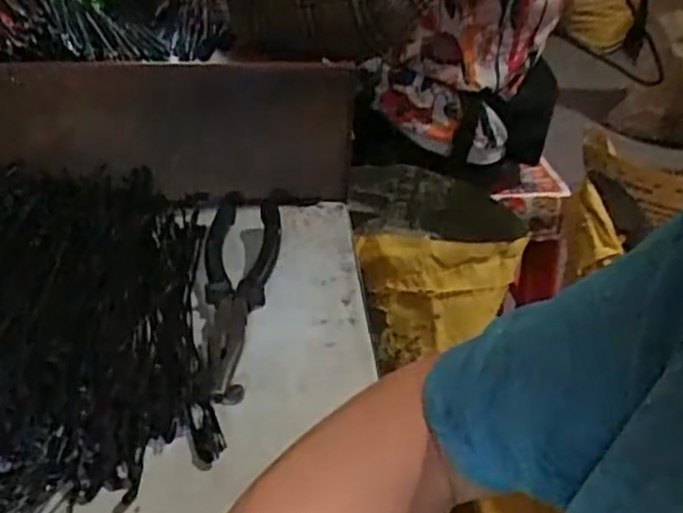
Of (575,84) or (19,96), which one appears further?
(575,84)

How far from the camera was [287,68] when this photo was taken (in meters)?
0.56

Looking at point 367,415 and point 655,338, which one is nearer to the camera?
point 655,338

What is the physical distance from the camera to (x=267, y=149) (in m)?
0.62

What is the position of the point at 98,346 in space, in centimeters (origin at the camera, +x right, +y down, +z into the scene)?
(-14.7, 5.5, 45.0)

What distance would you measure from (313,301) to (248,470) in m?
0.14

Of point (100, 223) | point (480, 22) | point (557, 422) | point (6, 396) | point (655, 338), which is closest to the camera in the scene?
point (655, 338)

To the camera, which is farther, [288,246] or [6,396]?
[288,246]

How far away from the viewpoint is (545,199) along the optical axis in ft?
3.69

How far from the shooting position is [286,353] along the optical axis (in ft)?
1.56

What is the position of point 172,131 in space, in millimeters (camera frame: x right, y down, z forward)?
(-137, -100, 595)

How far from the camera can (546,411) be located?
0.974 feet

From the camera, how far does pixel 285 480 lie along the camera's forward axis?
30.8cm

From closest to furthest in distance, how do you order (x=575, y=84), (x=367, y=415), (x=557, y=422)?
(x=557, y=422) < (x=367, y=415) < (x=575, y=84)

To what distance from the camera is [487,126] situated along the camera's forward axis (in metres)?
1.00

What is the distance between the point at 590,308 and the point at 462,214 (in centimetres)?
48.6

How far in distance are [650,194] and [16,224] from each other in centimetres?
68.3

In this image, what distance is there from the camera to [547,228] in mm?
1129

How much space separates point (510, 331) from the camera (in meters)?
0.33

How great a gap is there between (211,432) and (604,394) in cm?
22.6

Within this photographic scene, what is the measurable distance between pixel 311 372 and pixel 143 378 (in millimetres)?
103

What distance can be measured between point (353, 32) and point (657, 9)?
1.35m

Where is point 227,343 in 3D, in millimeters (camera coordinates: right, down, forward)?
(-72, 55, 470)
